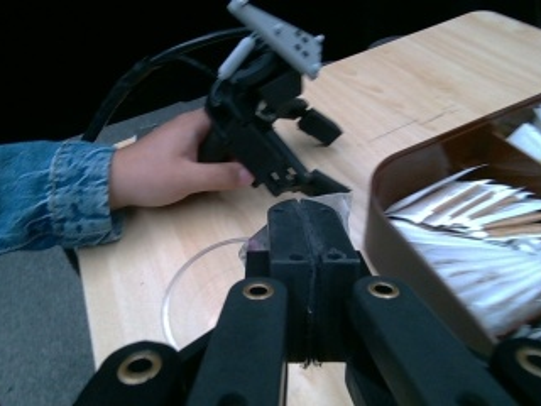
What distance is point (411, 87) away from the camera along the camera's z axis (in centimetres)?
41.8

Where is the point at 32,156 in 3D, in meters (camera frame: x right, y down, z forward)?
(-0.181, -0.035, 0.276)

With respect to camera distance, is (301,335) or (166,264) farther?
(166,264)

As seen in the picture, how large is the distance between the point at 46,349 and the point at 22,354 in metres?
0.060

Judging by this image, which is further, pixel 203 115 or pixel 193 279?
pixel 203 115

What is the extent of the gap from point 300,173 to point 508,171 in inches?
6.09

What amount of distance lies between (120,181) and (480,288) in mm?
259

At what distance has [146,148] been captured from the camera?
0.295 metres

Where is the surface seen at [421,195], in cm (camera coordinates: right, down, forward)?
(10.6, -0.5, 25.8)

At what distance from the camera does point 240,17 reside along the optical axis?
21.8cm

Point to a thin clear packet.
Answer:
(335, 203)

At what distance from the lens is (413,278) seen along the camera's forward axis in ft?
0.707

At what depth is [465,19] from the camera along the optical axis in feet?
1.671

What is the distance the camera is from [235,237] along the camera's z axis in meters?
0.302

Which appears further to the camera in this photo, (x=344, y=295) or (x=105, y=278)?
(x=105, y=278)

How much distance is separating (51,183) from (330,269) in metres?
0.264

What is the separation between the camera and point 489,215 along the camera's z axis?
24.7 centimetres

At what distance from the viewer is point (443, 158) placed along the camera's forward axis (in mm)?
274
